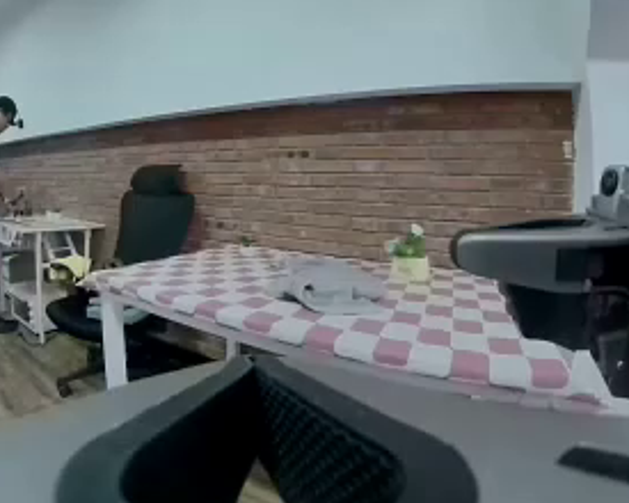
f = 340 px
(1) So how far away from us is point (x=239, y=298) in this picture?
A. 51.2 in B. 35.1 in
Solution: B
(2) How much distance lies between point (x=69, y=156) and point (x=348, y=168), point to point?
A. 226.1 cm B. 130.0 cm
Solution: A
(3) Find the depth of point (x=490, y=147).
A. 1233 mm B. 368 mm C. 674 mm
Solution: A
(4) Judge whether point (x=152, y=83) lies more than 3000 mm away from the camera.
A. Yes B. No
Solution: B
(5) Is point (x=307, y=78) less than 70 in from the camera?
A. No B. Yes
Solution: B
